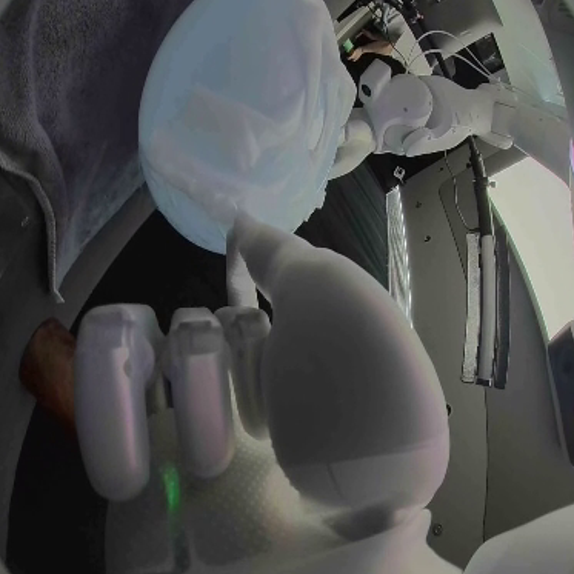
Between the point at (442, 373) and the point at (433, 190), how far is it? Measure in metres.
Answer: 1.530 m
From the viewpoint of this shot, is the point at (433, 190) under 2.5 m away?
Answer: yes
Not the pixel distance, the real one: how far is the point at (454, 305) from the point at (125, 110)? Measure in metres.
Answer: 1.675 m
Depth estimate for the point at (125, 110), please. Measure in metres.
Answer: 0.112 m
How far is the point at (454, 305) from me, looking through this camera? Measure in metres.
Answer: 1.157 m
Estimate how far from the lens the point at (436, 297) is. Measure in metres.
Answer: 1.311 m
